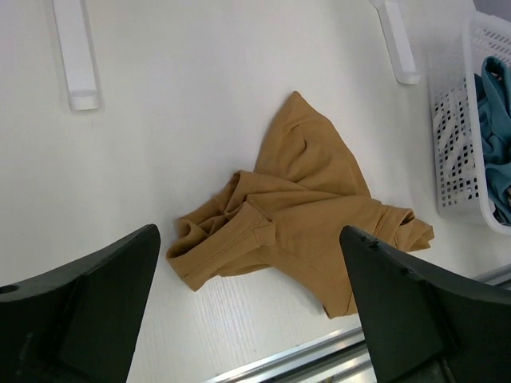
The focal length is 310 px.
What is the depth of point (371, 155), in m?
0.486
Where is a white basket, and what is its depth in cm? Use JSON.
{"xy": [461, 199], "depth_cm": 44.9}
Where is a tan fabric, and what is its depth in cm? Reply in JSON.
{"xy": [279, 215], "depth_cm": 37.3}
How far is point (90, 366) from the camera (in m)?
0.088
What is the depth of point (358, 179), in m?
0.460
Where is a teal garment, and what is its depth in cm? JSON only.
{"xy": [493, 84], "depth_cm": 43.1}
